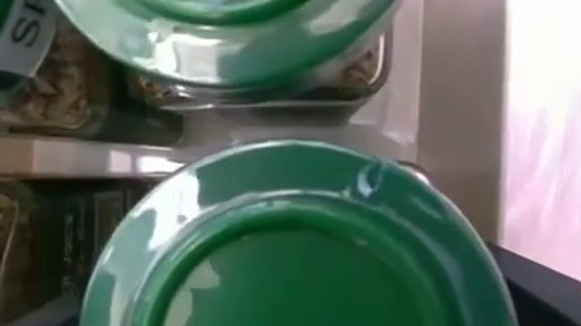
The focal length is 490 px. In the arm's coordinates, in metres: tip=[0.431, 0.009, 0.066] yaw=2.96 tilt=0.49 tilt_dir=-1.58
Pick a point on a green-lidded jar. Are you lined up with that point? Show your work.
Green-lidded jar: at (299, 311)
Going straight down, the gripper lands at: (307, 251)
Gap right in the image ≈ -0.001 m
Gap up in the image ≈ -0.005 m
Image right, in the arm's axes = (cos(yaw), sin(yaw)) = (cos(2.96), sin(2.96)) = (-0.984, 0.181)
Image up, in the arm's axes = (-sin(yaw), cos(yaw)) = (-0.181, -0.984)
Move = gap right · image right + gap up · image up = -0.001 · (-0.984, 0.181) + (-0.005) · (-0.181, -0.984) = (0.002, 0.005) m
New position = tip + move = (0.431, 0.009) + (0.002, 0.005) = (0.433, 0.014) m
Distance to move = √(0.002² + 0.005²) = 0.005 m
Lined up (within 0.02 m)? 0.005 < 0.02, so yes
